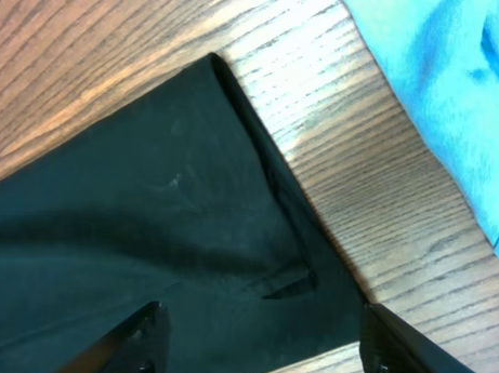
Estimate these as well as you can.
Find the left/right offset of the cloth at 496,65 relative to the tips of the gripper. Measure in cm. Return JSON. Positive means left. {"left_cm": -9.6}
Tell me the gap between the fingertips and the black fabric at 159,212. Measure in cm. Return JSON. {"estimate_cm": 14.3}
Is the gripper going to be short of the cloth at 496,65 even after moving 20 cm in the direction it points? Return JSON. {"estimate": false}
